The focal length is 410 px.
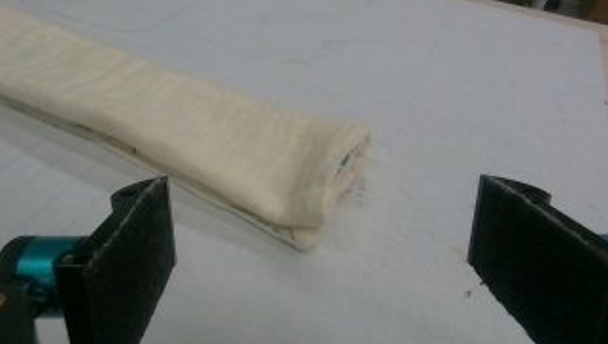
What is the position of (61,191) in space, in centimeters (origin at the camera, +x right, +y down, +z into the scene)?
(-12.0, 1.0, 19.4)

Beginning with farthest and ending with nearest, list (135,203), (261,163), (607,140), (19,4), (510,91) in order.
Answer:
(19,4)
(510,91)
(607,140)
(261,163)
(135,203)

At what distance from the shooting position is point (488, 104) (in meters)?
0.282

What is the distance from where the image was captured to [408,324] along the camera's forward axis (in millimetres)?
164

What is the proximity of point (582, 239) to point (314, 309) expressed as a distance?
11.1cm

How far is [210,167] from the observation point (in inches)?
7.39

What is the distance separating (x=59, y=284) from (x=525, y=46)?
38.0 centimetres

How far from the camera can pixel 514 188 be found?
9.3cm

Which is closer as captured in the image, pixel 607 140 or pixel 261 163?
pixel 261 163

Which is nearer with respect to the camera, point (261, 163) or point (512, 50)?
point (261, 163)

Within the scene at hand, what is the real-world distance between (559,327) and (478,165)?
0.559 feet

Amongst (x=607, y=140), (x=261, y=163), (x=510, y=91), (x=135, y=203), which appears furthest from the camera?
(x=510, y=91)

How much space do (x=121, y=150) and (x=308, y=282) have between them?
0.122m

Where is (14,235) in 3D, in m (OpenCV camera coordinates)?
(-0.130, 0.028, 0.174)

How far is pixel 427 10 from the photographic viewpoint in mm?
386

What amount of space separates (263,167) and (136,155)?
0.070 metres

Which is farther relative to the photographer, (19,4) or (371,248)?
(19,4)

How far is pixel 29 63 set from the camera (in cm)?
23.7

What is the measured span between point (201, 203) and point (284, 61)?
0.144 m

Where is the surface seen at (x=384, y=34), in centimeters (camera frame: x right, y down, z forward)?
(6.5, -11.2, 34.3)

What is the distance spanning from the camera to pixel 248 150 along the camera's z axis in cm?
20.2

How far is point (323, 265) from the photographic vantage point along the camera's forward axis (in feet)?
0.589

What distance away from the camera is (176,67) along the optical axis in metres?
0.283
